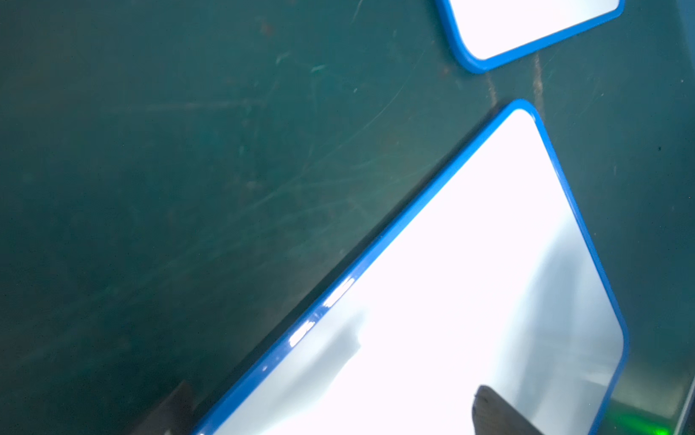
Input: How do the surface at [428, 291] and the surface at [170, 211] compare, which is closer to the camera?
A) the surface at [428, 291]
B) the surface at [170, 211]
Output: B
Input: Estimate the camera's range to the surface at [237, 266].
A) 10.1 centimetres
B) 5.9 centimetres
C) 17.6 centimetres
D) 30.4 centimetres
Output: A
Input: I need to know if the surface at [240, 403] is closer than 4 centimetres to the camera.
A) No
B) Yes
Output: A
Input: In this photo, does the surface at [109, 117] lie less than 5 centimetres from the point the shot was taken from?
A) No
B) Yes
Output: A
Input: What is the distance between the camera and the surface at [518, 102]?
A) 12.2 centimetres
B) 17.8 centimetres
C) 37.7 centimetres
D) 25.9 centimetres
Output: B
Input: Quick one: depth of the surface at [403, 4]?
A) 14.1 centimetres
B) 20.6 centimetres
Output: A
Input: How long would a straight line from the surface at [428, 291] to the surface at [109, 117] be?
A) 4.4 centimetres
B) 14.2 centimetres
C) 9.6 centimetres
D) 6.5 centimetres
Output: B
